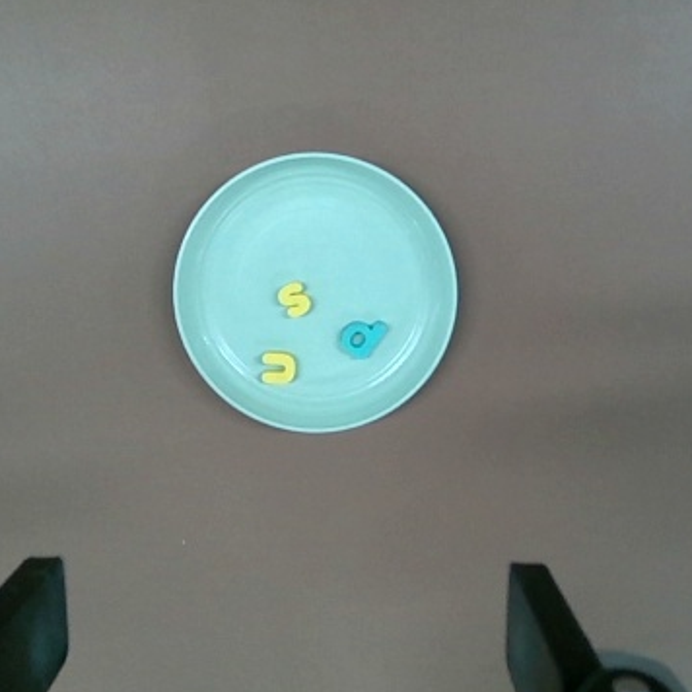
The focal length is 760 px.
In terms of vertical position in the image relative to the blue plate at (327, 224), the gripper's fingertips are further down.
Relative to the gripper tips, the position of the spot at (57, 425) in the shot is higher.
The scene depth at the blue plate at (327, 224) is 21.2 in.
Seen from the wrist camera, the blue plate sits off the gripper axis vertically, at 2.9 in up.
